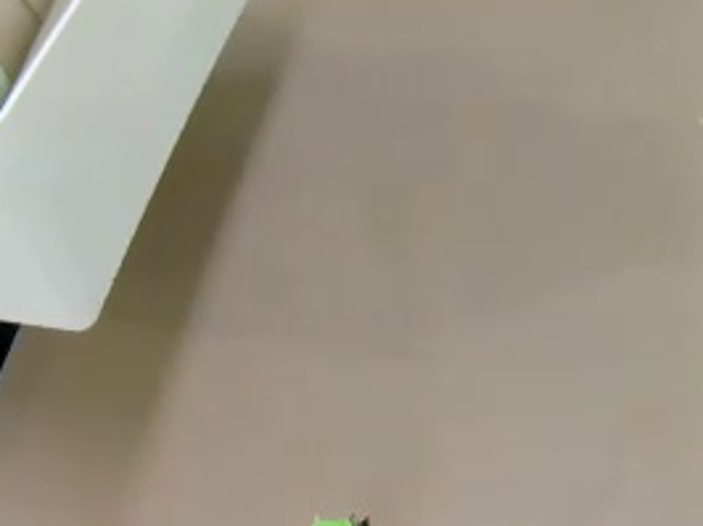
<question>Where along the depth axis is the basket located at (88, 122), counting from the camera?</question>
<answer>About 43 centimetres.</answer>
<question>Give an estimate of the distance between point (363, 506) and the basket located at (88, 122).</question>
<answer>About 24 centimetres.</answer>
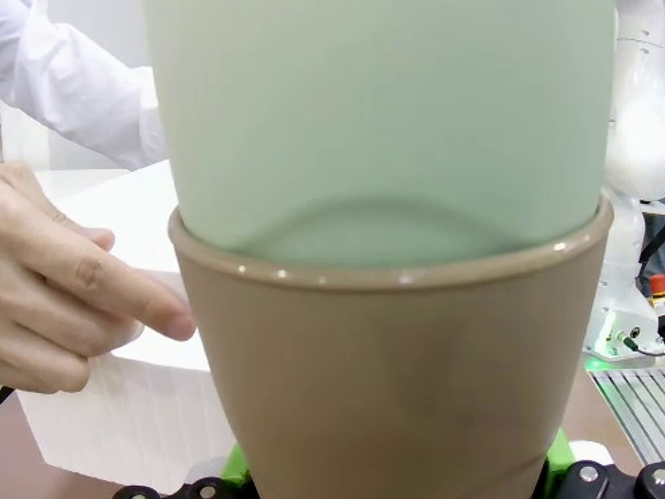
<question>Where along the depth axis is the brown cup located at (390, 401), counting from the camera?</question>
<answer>About 7 centimetres.</answer>
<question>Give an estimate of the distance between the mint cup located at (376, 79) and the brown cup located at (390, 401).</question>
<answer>About 4 centimetres.</answer>
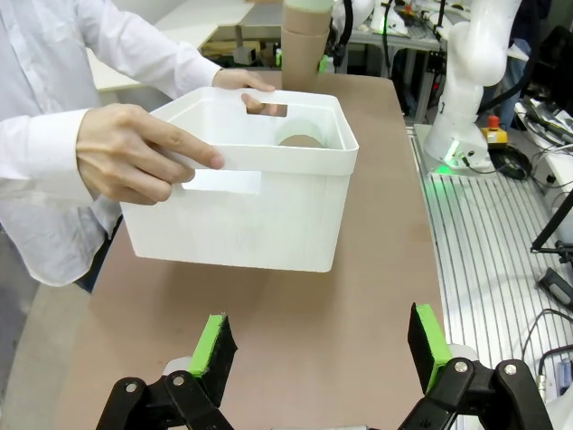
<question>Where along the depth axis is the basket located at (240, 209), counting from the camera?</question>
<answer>About 34 centimetres.</answer>
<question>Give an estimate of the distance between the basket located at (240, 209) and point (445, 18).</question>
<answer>About 248 centimetres.</answer>
